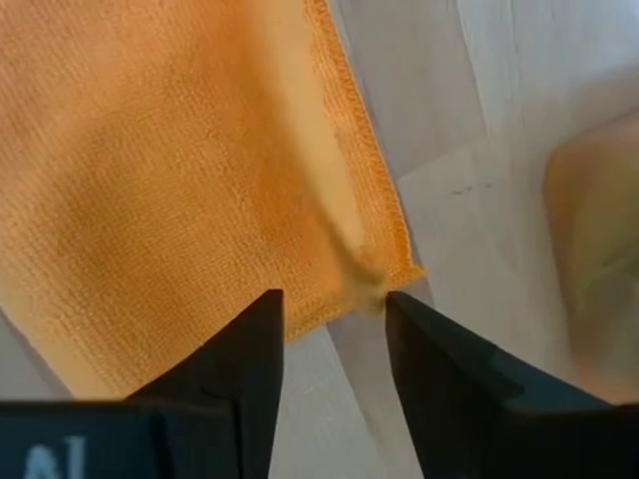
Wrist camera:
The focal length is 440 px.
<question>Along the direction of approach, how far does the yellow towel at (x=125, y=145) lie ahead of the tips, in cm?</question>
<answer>That'd be 3.8 cm.</answer>
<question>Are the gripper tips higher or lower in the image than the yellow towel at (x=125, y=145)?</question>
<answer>In the image, the gripper tips appear lower than the yellow towel at (x=125, y=145).</answer>
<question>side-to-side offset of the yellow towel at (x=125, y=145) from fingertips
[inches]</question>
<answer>Probably 2.6 in to the left.</answer>
